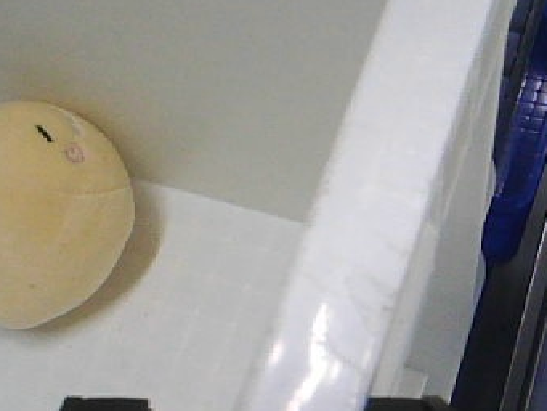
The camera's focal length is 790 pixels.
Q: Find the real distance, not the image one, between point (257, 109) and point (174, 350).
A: 10.5 cm
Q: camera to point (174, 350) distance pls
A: 31.8 cm
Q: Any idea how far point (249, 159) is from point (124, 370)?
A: 10.0 cm
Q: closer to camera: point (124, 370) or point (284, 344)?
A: point (284, 344)
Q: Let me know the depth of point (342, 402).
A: 10.3 cm
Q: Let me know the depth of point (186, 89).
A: 28.8 cm
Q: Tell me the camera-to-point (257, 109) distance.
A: 28.4 cm
